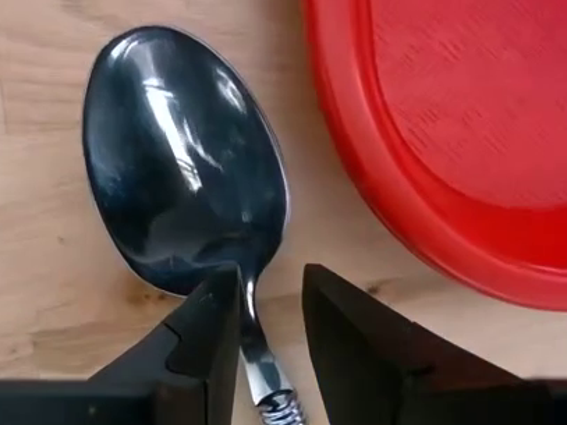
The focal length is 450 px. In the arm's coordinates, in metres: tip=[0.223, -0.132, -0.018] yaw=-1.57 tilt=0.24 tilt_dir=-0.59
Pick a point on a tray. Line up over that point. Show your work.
Tray: at (499, 109)
Going straight down, the gripper lands at: (264, 287)
Offset right in the image: about 0.056 m
Offset up in the image: about 0.043 m
Image right, in the arm's axes = (cos(yaw), sin(yaw)) = (cos(-1.57), sin(-1.57)) = (0.001, -1.000)
Image up, in the arm's axes = (-sin(yaw), cos(yaw)) = (1.000, 0.001)
Move = offset right * image right + offset up * image up = 0.056 * (0.001, -1.000) + 0.043 * (1.000, 0.001) = (0.043, -0.056) m
Target = tip + move = (0.223, -0.132) + (0.043, -0.056) = (0.266, -0.188) m
Length of the move = sqrt(0.043^2 + (-0.056)^2) = 0.071 m
Lined up before moving (within 0.02 m)? 0.071 >= 0.02, so no
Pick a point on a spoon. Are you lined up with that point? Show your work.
Spoon: at (190, 199)
Going straight down, the gripper lands at: (264, 287)
Offset right in the image: about -0.019 m
Offset up in the image: about 0.022 m
Image right, in the arm's axes = (cos(yaw), sin(yaw)) = (cos(-1.57), sin(-1.57)) = (0.001, -1.000)
Image up, in the arm's axes = (-sin(yaw), cos(yaw)) = (1.000, 0.001)
Move = offset right * image right + offset up * image up = -0.019 * (0.001, -1.000) + 0.022 * (1.000, 0.001) = (0.022, 0.019) m
Target = tip + move = (0.223, -0.132) + (0.022, 0.019) = (0.245, -0.113) m
Length of the move = sqrt(0.022^2 + 0.019^2) = 0.029 m
Lined up (within 0.02 m)? 0.029 >= 0.02, so no
